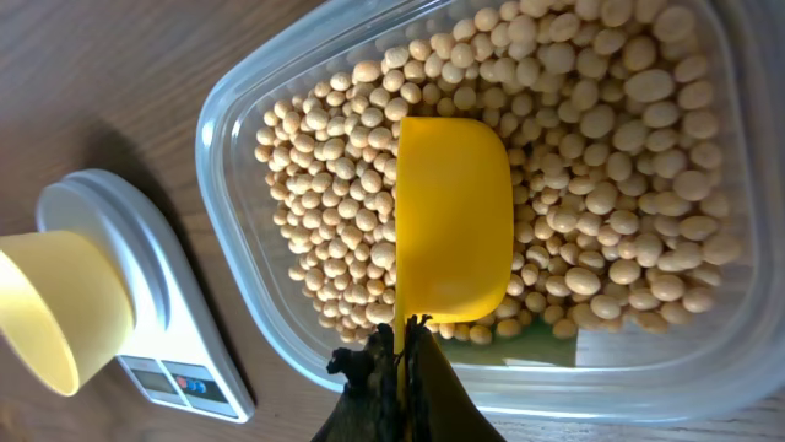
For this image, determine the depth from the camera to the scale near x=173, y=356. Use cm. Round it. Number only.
31
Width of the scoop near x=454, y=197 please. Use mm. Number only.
31
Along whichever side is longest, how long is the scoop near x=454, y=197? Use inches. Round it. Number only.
2
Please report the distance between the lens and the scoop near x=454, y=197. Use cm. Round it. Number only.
10
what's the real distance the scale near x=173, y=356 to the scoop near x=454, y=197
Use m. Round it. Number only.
0.31
